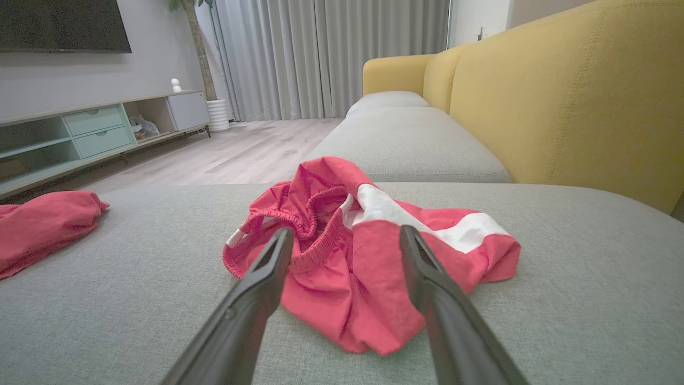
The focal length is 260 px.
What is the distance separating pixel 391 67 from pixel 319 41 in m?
1.294

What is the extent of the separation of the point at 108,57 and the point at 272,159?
1.722 meters

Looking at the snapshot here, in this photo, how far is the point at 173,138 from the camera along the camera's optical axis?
9.815 ft

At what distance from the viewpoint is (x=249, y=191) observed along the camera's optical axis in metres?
0.473

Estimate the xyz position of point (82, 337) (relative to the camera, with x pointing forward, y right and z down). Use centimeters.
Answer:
(22.0, -22.9, 10.8)

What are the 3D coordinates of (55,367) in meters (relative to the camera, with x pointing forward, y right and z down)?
(0.200, -0.235, 0.126)

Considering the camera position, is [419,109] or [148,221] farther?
[419,109]

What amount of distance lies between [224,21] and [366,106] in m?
2.920

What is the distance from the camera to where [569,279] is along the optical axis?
0.236 metres

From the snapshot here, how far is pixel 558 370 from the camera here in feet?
0.566

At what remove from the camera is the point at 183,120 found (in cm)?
252.9

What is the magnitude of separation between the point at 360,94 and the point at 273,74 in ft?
3.995

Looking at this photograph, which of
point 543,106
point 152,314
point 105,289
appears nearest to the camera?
point 152,314

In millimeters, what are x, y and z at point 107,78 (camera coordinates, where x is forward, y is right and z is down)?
(2142, -1993, -1149)

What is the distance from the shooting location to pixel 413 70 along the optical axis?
2.498 metres

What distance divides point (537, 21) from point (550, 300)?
83.2 cm

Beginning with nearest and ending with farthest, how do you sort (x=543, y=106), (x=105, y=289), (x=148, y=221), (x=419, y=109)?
(x=105, y=289) < (x=148, y=221) < (x=543, y=106) < (x=419, y=109)

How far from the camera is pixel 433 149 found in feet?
2.287

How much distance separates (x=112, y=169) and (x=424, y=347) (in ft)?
8.962

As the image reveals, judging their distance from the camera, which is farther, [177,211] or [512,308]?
[177,211]

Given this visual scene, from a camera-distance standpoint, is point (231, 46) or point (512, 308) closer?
point (512, 308)

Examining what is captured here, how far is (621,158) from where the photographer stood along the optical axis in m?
0.488

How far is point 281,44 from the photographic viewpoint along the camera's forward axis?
3.357 meters
